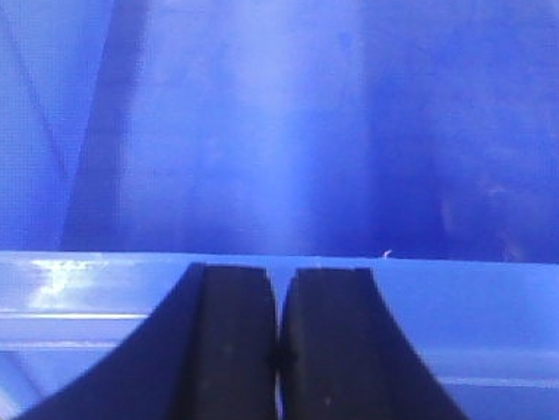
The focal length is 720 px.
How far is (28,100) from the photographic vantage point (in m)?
0.303

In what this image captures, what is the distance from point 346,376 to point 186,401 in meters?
0.020

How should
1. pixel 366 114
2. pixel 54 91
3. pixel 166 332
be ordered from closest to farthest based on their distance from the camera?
1. pixel 166 332
2. pixel 54 91
3. pixel 366 114

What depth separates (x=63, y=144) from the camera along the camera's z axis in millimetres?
355

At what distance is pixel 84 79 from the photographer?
1.271 ft

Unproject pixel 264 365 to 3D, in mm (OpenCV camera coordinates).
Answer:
(-2, 20, 95)

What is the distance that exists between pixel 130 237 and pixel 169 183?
37 mm

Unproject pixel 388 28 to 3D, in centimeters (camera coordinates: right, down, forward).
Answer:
(6.9, -11.4, 44.8)

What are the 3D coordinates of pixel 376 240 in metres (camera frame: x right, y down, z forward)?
(0.049, 0.015, 0.366)

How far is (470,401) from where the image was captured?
0.245 metres

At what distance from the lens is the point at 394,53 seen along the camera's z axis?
436 mm

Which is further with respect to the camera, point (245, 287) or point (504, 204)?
point (504, 204)

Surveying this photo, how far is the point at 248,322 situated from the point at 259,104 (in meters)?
0.316

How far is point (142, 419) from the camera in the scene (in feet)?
0.243

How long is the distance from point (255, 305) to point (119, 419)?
0.113 feet

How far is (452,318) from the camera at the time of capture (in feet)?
0.535

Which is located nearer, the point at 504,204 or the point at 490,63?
the point at 504,204

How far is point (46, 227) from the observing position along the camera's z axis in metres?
0.335

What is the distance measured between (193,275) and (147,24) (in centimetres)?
35.2

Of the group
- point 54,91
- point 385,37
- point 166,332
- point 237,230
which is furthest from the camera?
point 385,37

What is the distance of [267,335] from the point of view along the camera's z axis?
0.328ft
